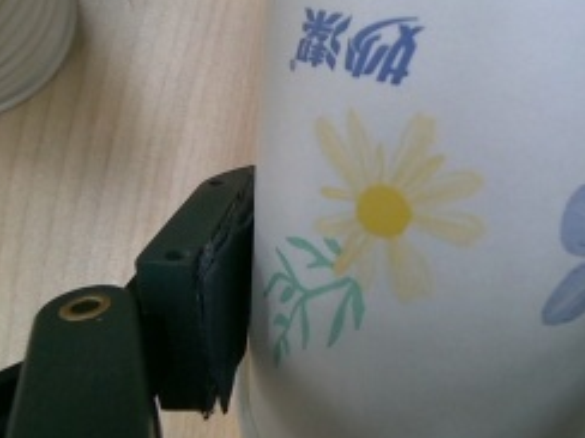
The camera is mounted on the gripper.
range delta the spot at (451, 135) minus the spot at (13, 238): -114 millimetres.
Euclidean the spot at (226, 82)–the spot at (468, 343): 138 millimetres.
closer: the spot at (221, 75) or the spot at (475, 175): The spot at (475, 175).
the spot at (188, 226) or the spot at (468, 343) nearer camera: The spot at (468, 343).
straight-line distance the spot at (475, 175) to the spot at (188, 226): 44 millimetres.
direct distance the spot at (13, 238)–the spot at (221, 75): 80 millimetres.
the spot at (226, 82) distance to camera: 176 millimetres.
